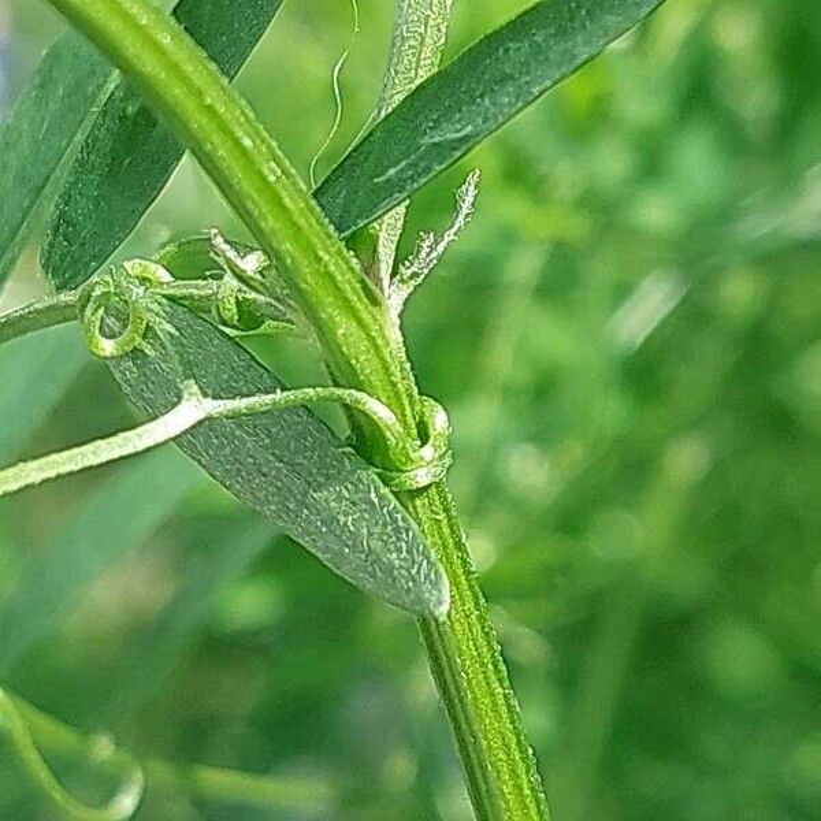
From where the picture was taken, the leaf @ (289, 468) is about 13.4 centimetres away.
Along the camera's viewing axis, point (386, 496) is 13.2 centimetres out.
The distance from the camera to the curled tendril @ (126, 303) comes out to 13.7 centimetres.
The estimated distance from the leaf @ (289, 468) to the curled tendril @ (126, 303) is 1.1 centimetres.
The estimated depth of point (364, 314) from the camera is 13.0 centimetres.
